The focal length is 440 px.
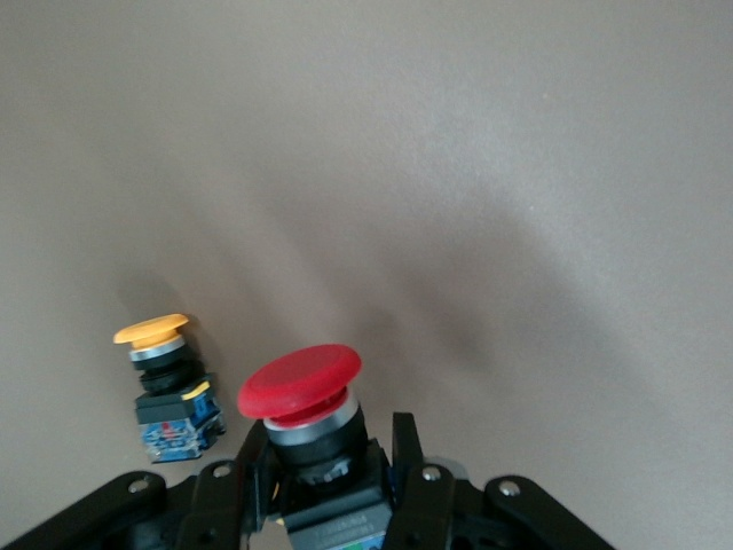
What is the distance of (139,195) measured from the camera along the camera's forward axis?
261 mm

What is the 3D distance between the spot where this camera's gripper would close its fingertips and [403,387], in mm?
84

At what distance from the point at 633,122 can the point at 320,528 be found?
0.694ft

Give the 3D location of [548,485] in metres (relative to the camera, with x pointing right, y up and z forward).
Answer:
(0.094, -0.110, 0.232)

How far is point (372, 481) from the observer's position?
12.8 cm

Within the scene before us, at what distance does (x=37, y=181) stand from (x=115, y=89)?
80mm

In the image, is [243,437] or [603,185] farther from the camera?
[243,437]

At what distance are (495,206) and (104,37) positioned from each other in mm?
240

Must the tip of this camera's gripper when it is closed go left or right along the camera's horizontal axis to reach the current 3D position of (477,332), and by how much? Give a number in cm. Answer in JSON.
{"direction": "right", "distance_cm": 6.7}

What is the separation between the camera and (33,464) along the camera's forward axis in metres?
0.306

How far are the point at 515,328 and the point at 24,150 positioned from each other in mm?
312

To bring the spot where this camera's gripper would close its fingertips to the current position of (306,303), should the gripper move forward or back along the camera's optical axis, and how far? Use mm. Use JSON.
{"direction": "forward", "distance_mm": 83}

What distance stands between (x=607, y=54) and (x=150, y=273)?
0.881 ft

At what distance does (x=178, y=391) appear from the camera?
0.244 m

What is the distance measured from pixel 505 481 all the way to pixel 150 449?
0.215 metres

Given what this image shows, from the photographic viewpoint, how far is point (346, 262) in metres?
0.239

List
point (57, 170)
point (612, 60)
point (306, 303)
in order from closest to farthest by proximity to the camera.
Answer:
point (612, 60) < point (306, 303) < point (57, 170)

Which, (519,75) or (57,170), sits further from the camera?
(57,170)

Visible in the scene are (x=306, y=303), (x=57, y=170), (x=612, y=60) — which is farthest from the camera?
(x=57, y=170)

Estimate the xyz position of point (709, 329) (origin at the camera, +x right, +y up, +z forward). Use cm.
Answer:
(16.0, -2.5, 20.6)

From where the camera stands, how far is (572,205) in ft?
0.696

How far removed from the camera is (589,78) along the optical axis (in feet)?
0.667

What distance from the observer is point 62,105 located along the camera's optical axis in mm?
264

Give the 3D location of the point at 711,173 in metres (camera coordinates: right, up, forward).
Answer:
(0.155, 0.047, 0.198)

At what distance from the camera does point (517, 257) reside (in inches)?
8.68

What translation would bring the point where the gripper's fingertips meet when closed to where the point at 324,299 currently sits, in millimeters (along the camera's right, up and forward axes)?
(-14, 47, 81)
